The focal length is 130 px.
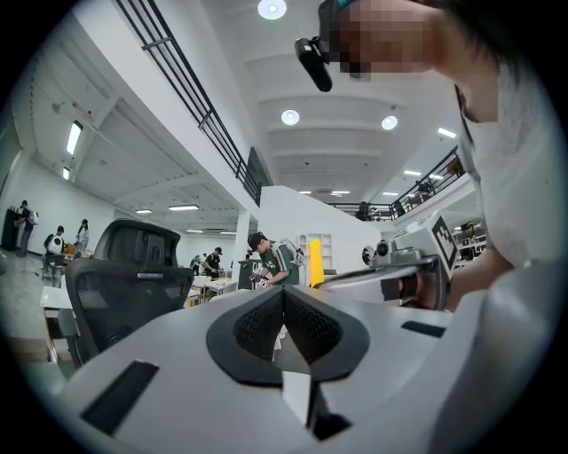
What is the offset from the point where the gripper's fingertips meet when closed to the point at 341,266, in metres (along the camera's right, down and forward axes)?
(1.639, 1.129, 3.414)

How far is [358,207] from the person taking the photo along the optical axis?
18.758ft

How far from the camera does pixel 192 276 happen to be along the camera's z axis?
0.528 metres

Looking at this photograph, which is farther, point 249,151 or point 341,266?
point 249,151

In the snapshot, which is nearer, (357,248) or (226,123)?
(226,123)

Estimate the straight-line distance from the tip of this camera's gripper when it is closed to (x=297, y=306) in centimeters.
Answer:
2.3

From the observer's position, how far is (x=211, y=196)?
3.289 m

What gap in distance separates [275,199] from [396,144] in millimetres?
5702

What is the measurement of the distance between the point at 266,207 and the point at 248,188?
0.864m

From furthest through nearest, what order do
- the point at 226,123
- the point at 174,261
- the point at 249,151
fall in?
the point at 249,151
the point at 226,123
the point at 174,261

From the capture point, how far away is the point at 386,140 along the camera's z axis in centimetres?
420.1

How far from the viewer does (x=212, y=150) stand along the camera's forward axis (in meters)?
1.934

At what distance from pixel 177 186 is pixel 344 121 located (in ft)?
18.411

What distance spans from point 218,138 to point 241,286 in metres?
3.102

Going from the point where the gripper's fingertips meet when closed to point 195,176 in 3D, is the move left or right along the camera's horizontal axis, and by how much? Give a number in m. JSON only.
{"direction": "left", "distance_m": 1.756}

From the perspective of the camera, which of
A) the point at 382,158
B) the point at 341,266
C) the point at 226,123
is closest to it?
the point at 226,123

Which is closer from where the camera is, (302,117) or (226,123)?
(226,123)

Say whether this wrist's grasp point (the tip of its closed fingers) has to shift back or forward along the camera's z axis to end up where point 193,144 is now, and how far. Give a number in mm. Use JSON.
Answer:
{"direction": "forward", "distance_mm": 1400}

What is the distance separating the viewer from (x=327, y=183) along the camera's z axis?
6718mm

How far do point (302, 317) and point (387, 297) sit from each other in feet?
0.276

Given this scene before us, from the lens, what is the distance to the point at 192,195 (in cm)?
320.0

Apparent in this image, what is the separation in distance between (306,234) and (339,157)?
4.097 metres

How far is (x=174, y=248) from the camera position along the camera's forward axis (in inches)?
19.23

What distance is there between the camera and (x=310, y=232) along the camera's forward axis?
3901 millimetres

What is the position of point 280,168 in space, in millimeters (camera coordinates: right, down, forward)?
(-102, -2787, 6259)

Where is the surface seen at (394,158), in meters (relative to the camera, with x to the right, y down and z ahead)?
(5.180, -3.102, 4.783)

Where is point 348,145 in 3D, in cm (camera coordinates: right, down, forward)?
(274.4, -332.6, 482.9)
